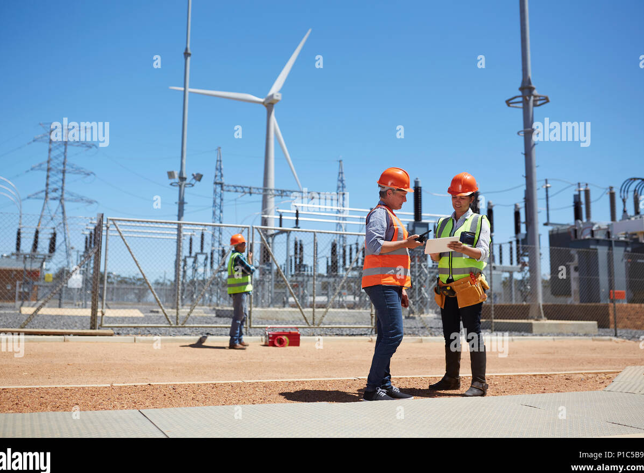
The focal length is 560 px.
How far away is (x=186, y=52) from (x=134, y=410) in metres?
25.8

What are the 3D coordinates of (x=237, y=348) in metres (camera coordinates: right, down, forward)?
(-1.49, 1.99, 10.01)

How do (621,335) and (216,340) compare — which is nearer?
(216,340)

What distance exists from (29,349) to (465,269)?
6916mm

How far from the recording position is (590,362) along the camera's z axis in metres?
8.96

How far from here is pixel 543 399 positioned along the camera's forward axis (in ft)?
15.9

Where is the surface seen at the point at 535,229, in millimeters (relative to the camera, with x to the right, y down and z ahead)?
(6495, -206, 17102)

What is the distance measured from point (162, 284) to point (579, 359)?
74.3ft

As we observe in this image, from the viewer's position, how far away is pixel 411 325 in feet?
62.0

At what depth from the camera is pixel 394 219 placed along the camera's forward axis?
5.03m

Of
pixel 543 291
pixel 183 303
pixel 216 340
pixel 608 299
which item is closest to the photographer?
pixel 216 340

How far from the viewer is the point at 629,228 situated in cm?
2541

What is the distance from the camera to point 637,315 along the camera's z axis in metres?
18.7

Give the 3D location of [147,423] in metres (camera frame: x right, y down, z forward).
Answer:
(-1.10, 1.18, 3.56)

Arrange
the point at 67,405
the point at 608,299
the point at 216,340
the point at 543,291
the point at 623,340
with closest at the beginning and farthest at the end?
the point at 67,405
the point at 216,340
the point at 623,340
the point at 608,299
the point at 543,291

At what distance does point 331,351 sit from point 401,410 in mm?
5915

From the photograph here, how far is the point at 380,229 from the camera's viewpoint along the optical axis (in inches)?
192

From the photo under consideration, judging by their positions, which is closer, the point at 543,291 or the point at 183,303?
the point at 183,303

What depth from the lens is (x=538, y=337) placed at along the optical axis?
14.5 metres

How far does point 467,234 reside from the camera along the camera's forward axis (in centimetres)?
517

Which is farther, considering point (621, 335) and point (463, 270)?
point (621, 335)

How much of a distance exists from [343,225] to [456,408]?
3137cm
